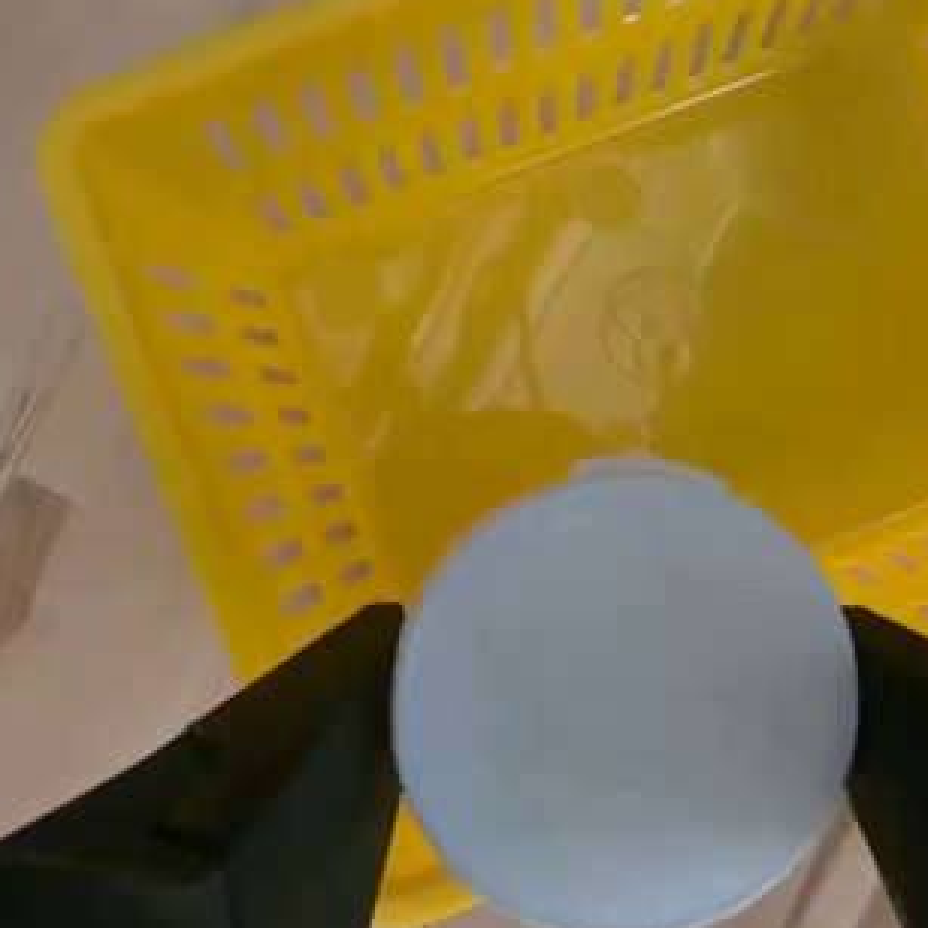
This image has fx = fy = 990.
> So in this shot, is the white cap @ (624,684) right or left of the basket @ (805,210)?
Left.
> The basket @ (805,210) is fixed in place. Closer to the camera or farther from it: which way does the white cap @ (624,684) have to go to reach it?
Farther.
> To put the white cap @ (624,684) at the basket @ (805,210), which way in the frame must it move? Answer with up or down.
Up.
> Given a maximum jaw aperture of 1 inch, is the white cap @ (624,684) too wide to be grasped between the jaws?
Yep.
